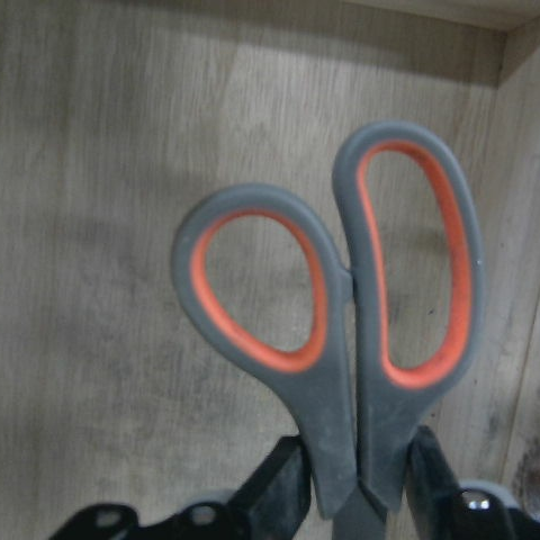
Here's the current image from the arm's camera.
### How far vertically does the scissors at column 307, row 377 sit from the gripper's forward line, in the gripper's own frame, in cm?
up by 3.4 centimeters

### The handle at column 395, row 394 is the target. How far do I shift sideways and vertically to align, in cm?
right by 1.0 centimeters, up by 2.9 centimeters

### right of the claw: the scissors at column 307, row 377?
no

